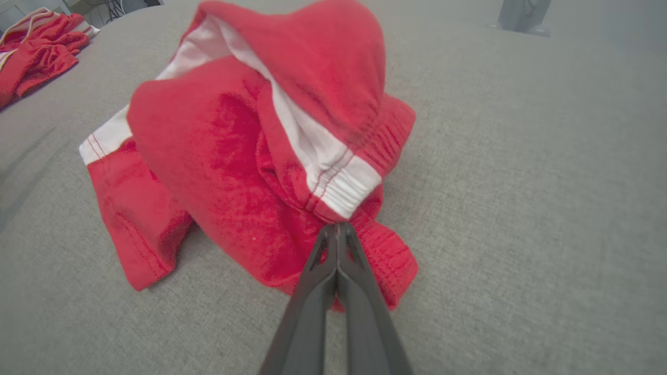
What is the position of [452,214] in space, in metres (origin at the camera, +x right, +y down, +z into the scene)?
(0.062, 0.003, 0.133)

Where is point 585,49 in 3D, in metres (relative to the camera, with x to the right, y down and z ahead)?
(0.212, -0.133, 0.203)

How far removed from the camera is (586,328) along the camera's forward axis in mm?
99

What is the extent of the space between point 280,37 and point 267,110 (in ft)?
0.09

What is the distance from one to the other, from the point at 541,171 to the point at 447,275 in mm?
84

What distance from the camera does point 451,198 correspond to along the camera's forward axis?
13.7 centimetres

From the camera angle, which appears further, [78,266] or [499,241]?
[78,266]

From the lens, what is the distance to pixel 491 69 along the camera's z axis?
0.19 meters

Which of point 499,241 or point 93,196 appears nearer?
point 499,241

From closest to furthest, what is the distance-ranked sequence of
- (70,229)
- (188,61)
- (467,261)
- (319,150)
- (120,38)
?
1. (319,150)
2. (467,261)
3. (188,61)
4. (70,229)
5. (120,38)

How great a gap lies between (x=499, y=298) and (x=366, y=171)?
0.267 feet

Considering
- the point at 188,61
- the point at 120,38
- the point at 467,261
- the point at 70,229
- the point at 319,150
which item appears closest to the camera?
the point at 319,150

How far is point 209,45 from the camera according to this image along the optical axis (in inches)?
5.33

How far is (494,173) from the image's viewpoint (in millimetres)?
142

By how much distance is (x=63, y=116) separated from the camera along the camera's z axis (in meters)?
0.26

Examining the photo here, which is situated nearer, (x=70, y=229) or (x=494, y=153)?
(x=494, y=153)

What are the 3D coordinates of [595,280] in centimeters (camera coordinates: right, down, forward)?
(11.5, 3.2, 10.7)

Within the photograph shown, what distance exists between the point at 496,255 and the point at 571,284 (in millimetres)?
32

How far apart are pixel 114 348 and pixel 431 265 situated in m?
0.17

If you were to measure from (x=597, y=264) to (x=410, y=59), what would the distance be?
19.0cm

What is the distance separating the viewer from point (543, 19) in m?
0.41

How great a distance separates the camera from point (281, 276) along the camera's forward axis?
0.11 m

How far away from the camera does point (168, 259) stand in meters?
0.14
